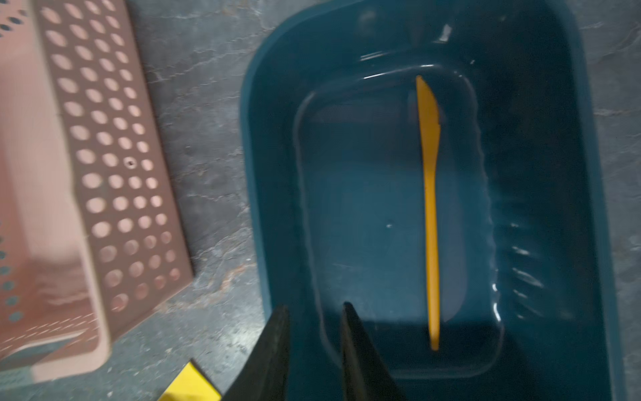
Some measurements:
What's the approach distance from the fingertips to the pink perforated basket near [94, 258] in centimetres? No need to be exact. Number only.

4

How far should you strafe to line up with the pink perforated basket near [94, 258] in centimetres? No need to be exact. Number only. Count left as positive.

13

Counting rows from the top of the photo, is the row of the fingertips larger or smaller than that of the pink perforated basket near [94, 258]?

larger

